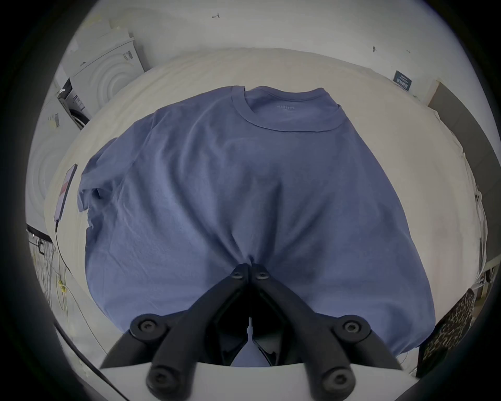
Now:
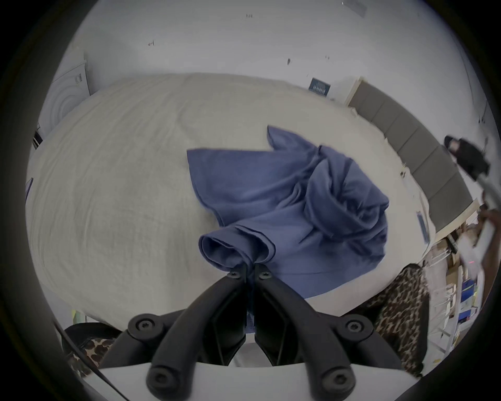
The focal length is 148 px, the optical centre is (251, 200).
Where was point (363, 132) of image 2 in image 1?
[451, 144]
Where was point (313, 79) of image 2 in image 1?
[397, 71]
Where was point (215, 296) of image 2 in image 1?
on the gripper
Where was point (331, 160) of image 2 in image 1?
moved
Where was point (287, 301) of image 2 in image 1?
on the gripper
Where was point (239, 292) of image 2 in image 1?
on the gripper
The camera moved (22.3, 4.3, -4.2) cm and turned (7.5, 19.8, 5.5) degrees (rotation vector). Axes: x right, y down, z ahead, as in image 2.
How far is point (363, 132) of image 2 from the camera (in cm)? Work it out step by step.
Same point in image 1: (451, 144)
Lens distortion: too large to triangulate
Depth by eye ≈ 55.6 cm
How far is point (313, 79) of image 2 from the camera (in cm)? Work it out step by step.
Same point in image 1: (397, 71)
Lens distortion: too large to triangulate
Depth by eye ≈ 81.1 cm
